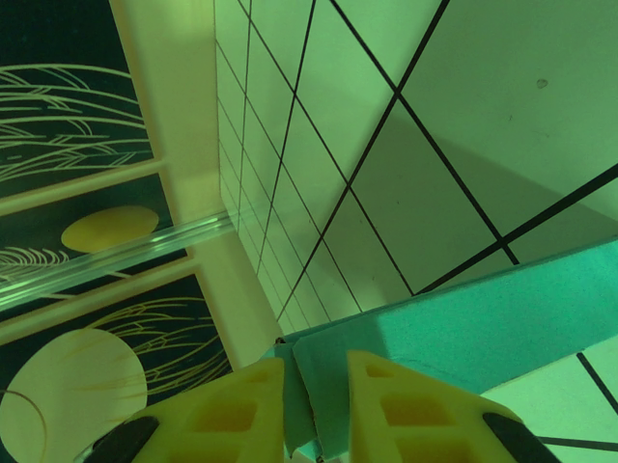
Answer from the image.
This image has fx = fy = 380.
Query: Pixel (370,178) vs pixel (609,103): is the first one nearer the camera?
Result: no
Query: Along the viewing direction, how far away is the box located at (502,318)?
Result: Roughly 11.3 cm from the viewpoint.
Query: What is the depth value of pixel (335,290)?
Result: Its depth is about 41.0 cm.
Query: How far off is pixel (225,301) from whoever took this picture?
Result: 84.6 cm from the camera.
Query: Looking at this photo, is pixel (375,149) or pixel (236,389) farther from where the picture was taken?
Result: The farther one is pixel (375,149).
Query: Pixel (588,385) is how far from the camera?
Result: Somewhere near 16.8 cm.
